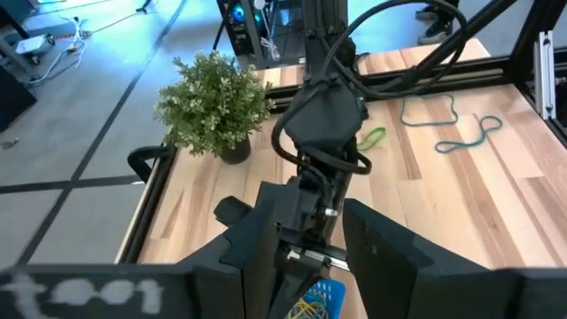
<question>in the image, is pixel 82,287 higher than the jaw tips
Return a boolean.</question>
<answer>false</answer>
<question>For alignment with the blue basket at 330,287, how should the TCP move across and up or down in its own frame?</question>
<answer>right: 46 millimetres and down: 217 millimetres</answer>
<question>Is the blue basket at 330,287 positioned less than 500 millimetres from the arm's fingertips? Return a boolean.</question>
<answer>true</answer>
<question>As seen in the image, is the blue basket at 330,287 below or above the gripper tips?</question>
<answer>below</answer>
